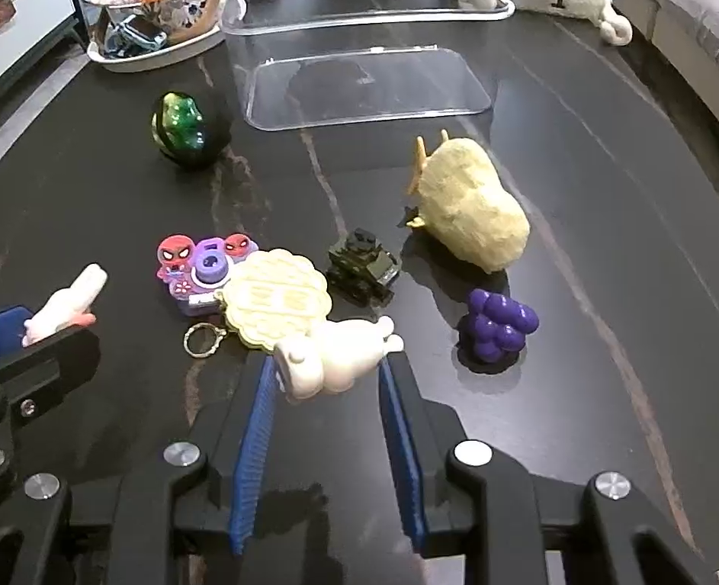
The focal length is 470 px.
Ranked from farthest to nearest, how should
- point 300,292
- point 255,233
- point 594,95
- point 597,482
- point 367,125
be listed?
point 594,95 → point 367,125 → point 255,233 → point 300,292 → point 597,482

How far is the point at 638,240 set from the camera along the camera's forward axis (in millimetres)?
286

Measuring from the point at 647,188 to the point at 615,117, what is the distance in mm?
101

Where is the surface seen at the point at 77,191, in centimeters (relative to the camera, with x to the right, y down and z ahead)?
(-23.4, -8.0, 33.3)

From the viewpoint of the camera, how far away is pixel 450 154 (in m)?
0.248

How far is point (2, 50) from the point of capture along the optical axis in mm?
1020

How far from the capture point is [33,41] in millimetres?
1162

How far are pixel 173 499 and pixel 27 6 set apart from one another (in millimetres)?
1764

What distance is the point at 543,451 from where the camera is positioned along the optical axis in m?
0.209

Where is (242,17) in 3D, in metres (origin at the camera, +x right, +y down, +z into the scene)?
(-0.108, -0.255, 0.374)

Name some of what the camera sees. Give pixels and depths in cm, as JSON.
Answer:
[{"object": "yellow plush", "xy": [473, 204], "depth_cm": 24.1}, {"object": "small dark tank", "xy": [361, 265], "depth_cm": 25.0}]

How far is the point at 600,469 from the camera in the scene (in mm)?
200

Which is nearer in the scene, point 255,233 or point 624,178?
point 255,233

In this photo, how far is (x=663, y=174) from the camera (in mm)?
329

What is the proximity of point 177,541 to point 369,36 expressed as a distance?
32.9 centimetres

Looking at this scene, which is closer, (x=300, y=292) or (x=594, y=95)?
(x=300, y=292)

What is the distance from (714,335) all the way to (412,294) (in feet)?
0.668

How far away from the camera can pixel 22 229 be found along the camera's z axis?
0.307 meters
